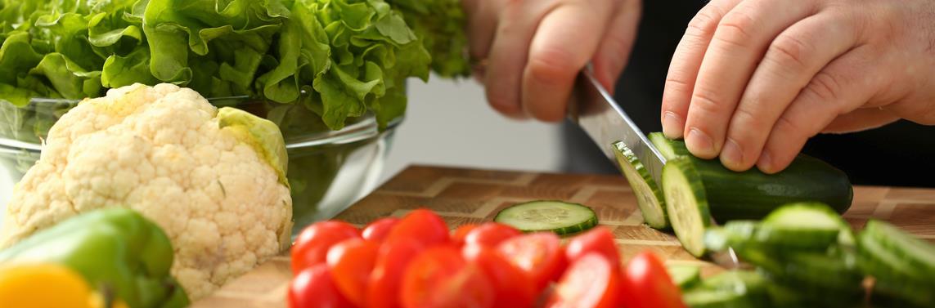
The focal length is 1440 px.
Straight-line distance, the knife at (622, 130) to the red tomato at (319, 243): 210 millimetres.
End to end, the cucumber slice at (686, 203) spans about 46 millimetres.
